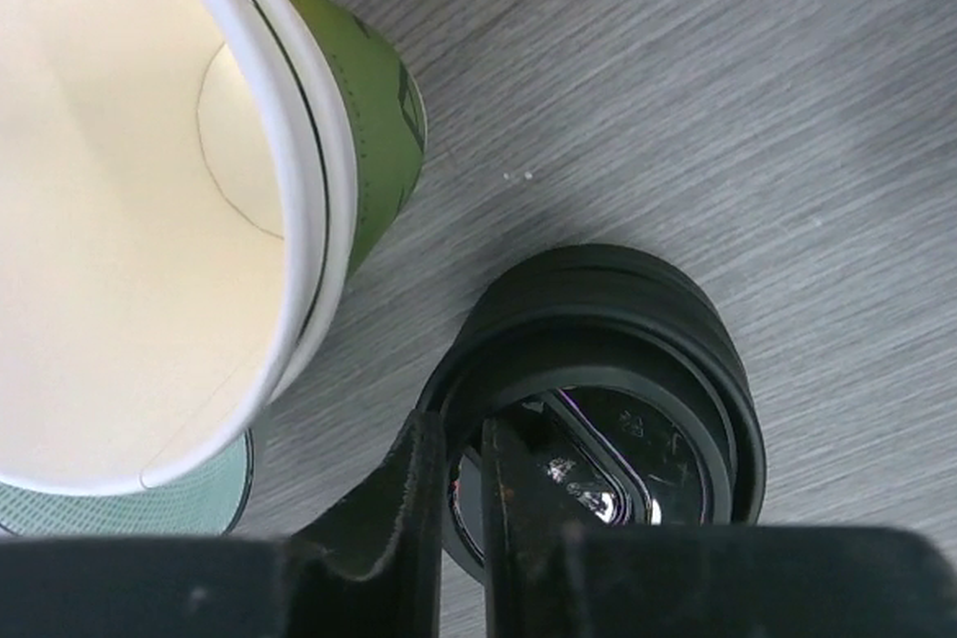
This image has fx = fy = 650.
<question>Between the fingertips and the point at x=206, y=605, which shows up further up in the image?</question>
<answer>the fingertips</answer>
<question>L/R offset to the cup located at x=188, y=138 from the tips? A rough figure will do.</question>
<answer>7 cm to the left</answer>
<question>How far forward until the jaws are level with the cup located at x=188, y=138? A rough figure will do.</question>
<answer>7 cm</answer>
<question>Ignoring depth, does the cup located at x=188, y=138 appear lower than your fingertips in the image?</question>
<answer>no</answer>
